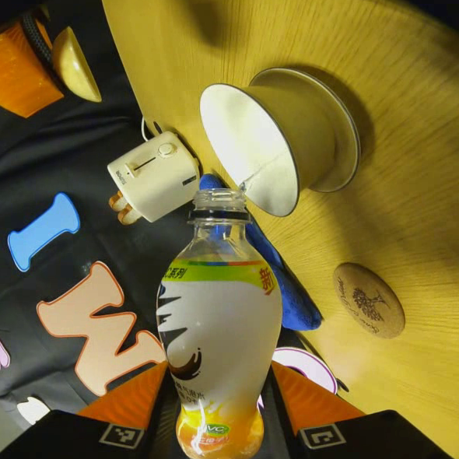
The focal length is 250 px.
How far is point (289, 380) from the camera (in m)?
0.11
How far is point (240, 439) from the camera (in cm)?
10.6
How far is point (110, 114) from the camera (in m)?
0.68
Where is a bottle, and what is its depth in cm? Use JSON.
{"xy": [220, 295], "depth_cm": 9.3}
